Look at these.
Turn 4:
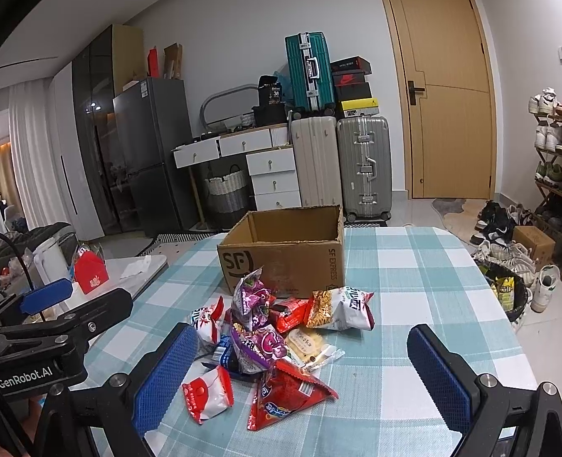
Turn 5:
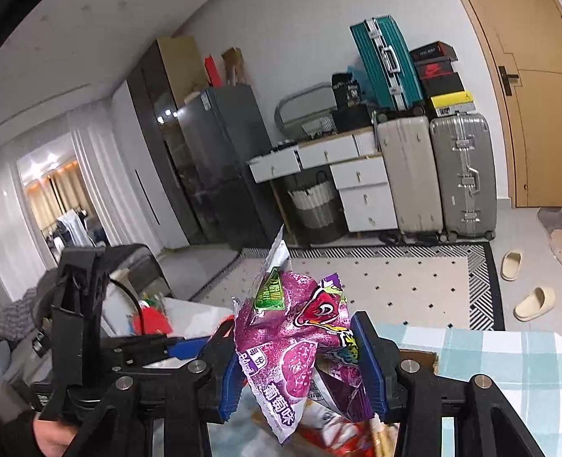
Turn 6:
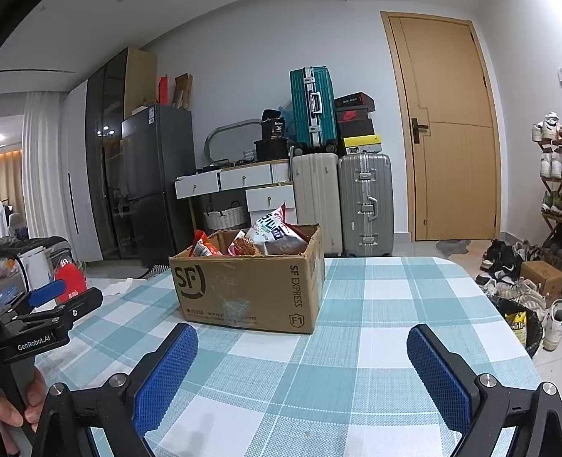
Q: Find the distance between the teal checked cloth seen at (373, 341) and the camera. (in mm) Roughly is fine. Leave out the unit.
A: 291
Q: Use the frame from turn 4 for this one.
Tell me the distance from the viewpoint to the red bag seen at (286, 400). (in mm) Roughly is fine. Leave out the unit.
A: 229
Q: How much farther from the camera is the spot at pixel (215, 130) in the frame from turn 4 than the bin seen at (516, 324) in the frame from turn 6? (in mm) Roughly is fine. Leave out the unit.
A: 2015
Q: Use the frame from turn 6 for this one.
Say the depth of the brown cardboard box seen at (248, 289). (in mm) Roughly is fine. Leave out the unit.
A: 339
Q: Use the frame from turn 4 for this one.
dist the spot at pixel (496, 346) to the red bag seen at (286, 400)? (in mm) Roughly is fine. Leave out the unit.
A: 320
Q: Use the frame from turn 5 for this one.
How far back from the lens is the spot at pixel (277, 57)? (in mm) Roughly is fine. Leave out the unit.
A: 2132
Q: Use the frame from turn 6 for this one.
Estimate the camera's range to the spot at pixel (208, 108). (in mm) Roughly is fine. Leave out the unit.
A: 2574
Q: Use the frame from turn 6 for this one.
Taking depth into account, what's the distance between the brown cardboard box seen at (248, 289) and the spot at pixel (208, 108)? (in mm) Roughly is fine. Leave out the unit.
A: 2772
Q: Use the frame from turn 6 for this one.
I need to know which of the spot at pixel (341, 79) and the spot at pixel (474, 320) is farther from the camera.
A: spot at pixel (341, 79)
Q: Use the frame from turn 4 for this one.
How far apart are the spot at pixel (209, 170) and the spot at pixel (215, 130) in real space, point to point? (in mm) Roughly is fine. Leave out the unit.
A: 423
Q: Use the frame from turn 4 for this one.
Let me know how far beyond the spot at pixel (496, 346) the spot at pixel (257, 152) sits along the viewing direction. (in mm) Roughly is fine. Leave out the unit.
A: 1921
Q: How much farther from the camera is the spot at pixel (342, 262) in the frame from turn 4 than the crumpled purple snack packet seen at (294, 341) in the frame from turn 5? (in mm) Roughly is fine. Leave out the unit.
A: 305
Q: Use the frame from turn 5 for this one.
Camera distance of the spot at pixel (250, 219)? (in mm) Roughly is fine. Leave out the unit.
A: 2503
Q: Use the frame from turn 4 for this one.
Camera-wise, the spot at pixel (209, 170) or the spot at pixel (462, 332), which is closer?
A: spot at pixel (462, 332)
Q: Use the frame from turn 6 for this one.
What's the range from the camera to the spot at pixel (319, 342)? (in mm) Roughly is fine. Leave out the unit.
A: 310
